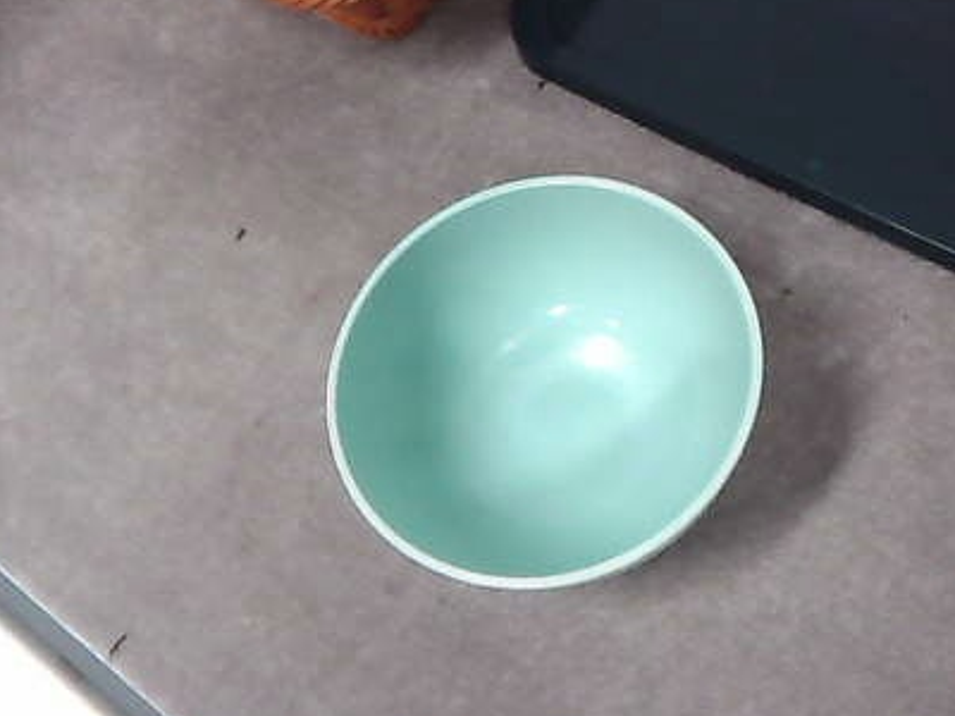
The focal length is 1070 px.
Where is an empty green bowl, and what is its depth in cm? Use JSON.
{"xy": [545, 383], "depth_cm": 34.0}
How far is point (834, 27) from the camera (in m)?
0.349
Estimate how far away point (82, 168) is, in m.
0.440
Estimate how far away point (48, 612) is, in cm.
38.6
